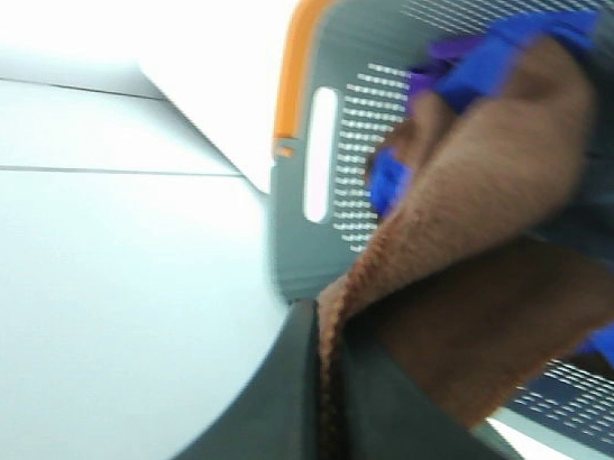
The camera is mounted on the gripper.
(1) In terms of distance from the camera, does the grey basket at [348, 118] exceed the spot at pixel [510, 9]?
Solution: Yes.
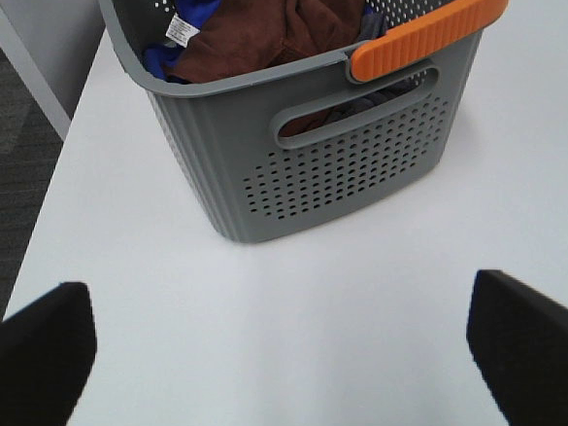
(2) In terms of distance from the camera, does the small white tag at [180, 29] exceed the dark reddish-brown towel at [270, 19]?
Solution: Yes.
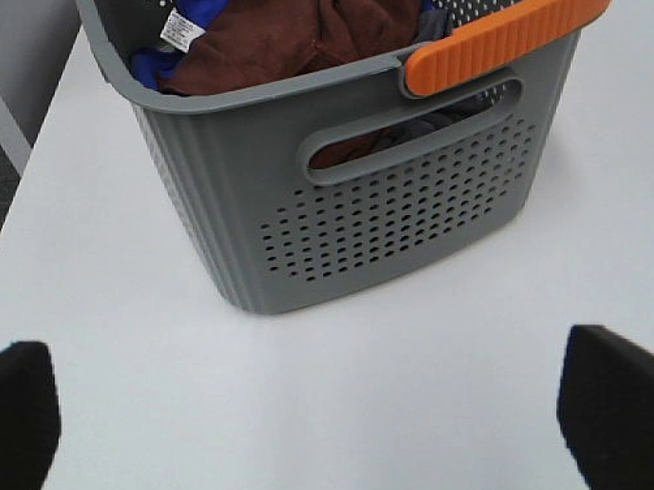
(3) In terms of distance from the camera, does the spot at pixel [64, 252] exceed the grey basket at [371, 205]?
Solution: Yes.
